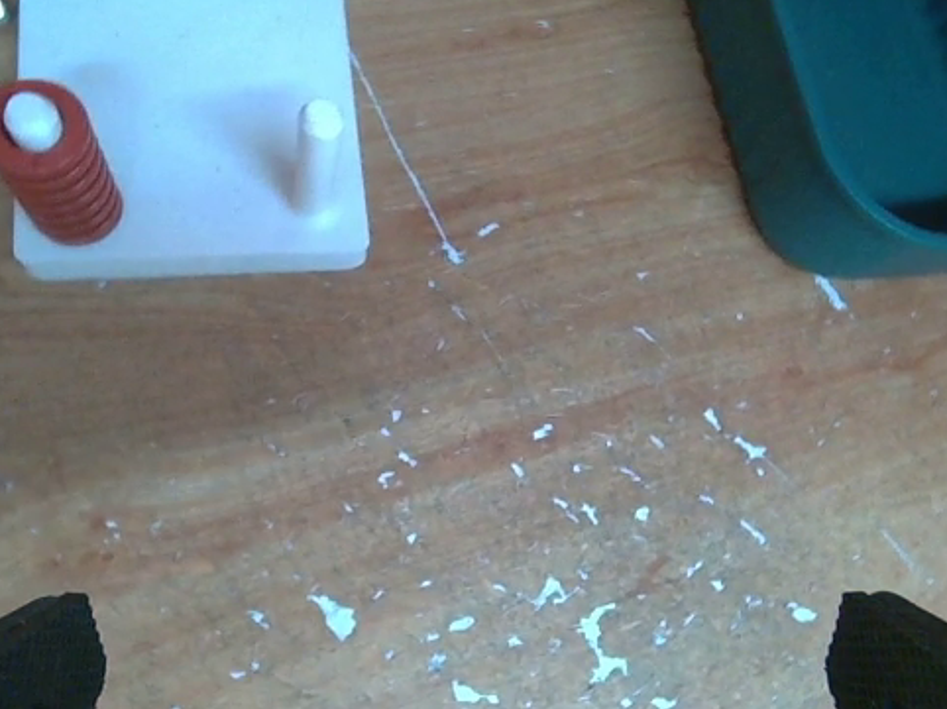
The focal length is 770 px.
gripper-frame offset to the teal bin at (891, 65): right: 21.8 centimetres / up: 4.0 centimetres / forward: 34.7 centimetres
